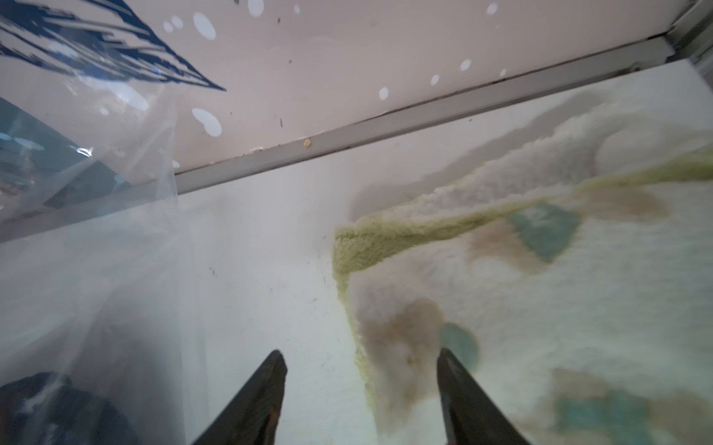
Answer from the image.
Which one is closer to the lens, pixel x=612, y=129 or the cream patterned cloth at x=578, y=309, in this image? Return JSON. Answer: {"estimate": "cream patterned cloth at x=578, y=309"}
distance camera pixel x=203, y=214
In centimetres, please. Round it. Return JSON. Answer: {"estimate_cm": 22}
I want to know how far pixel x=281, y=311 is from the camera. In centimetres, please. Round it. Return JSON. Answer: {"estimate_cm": 19}
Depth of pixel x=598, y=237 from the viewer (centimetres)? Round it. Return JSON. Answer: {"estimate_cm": 11}
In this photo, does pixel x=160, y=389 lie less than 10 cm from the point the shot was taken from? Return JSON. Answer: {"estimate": false}
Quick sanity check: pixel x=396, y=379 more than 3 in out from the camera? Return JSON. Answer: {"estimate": true}
